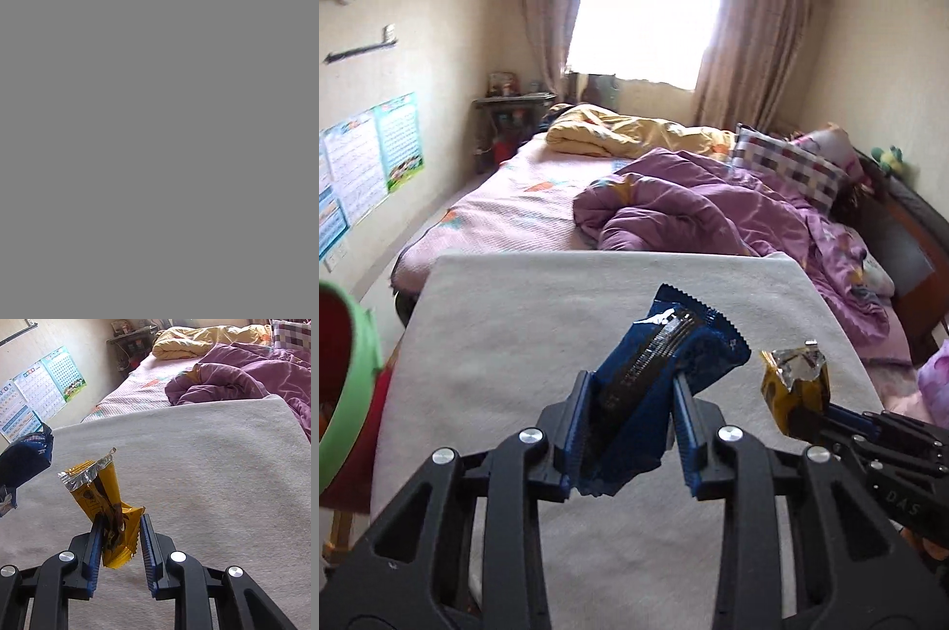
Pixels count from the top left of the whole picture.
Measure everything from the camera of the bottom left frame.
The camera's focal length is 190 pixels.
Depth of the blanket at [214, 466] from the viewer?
Approx. 237 mm

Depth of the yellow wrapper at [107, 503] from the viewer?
Approx. 104 mm

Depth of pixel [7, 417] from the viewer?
Approx. 1238 mm

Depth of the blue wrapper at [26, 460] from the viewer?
Approx. 128 mm

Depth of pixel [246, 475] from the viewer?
Approx. 215 mm

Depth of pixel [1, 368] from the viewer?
Approx. 1063 mm

